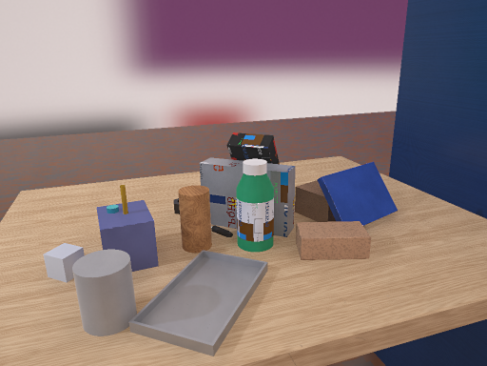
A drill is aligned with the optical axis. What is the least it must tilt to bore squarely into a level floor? approx. 71 degrees
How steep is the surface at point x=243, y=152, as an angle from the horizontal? approx. 59 degrees
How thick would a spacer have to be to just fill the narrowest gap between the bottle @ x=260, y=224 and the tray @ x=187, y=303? approx. 1.4 inches
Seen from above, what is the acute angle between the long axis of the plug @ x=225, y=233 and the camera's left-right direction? approx. 41 degrees
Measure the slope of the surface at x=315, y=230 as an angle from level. approx. 0 degrees
